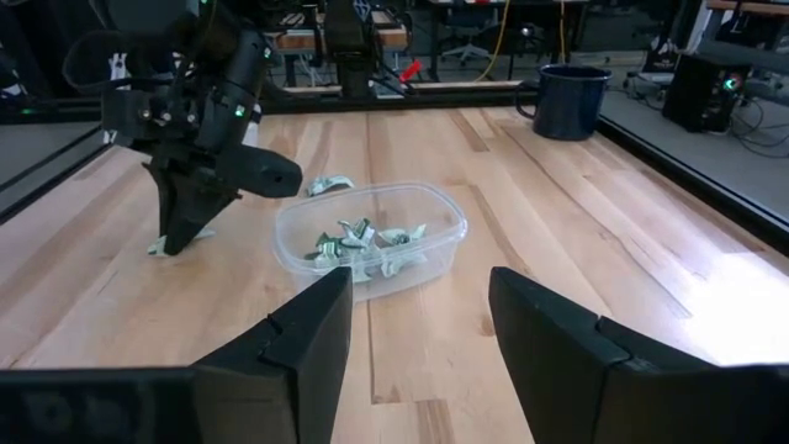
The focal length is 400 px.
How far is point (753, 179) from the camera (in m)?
2.108
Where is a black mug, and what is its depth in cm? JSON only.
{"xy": [571, 90], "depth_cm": 54.5}
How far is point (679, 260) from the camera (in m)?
0.338
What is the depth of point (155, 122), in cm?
29.7
